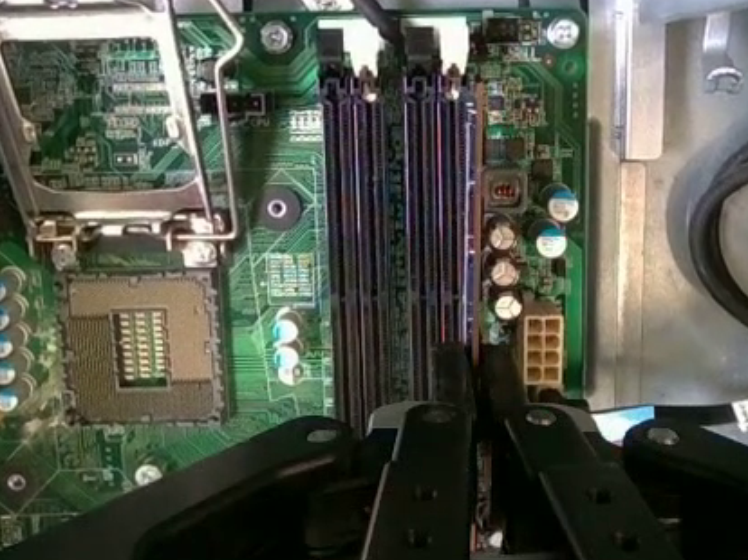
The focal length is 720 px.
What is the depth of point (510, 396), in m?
0.14
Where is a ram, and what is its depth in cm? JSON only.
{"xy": [472, 208], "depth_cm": 17.7}
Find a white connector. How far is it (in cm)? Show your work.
Pixel: (544, 347)
Edges: (542, 315), (542, 385)
Apparent size = 385 - 315 = 70 px
Actual size ≈ 1.8 cm
Depth = focal length × actual size / apparent size = 720 × 1.8 / 70 = 18.5 cm
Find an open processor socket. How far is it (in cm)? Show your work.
Pixel: (136, 351)
Edges: (67, 350), (217, 347)
Apparent size = √((217 - 67)² + (350 - 347)²) = 150 px
Actual size ≈ 3.9 cm
Depth = focal length × actual size / apparent size = 720 × 3.9 / 150 = 18.7 cm
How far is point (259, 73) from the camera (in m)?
0.18
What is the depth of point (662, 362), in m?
0.21
